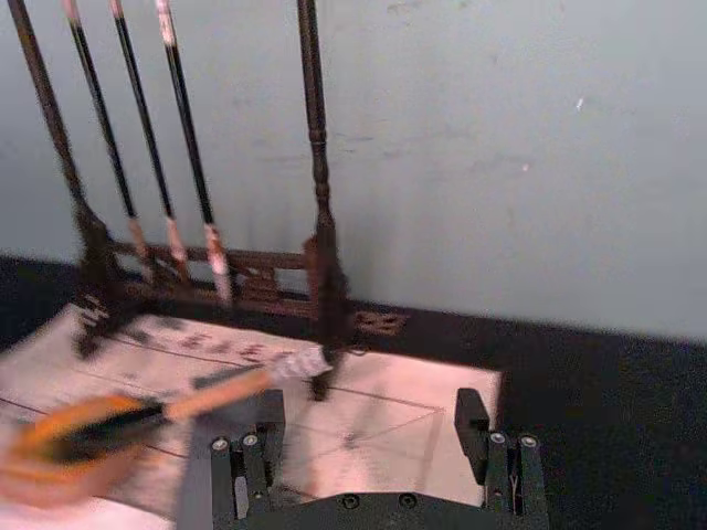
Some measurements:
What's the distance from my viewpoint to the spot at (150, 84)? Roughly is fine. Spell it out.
Forty-seven centimetres.
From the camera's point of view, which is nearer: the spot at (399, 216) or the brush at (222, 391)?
The brush at (222, 391).
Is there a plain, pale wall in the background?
Yes, there is.
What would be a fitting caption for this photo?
A robot gripper faces a dark wooden rack of hanging brushes on a black table.
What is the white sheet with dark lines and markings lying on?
The white sheet is lying on a black surface.
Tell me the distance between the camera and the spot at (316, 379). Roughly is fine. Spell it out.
Thirty-five centimetres.
